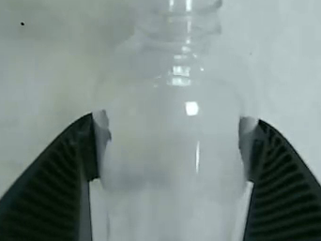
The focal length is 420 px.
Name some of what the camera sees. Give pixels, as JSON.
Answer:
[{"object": "clear bottle", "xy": [174, 76]}]

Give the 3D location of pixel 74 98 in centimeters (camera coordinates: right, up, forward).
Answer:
(-3.3, 0.9, 16.3)

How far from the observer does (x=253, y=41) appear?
0.150 metres

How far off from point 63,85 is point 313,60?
93 mm

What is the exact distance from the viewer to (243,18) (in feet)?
0.479

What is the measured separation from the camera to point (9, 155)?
6.92 inches

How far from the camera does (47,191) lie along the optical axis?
10.4 centimetres

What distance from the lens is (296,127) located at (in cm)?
16.4

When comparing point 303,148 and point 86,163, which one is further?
point 303,148

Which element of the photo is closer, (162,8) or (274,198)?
(274,198)

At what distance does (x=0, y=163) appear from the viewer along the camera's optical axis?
6.99 inches

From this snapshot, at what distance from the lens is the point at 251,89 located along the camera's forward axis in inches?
6.16

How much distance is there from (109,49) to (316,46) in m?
0.075

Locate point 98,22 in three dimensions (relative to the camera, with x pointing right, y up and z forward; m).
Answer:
(-0.022, 0.035, 0.149)

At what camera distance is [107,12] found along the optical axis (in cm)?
14.8

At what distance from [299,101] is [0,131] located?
0.384 feet

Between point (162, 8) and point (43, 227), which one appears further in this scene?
point (162, 8)
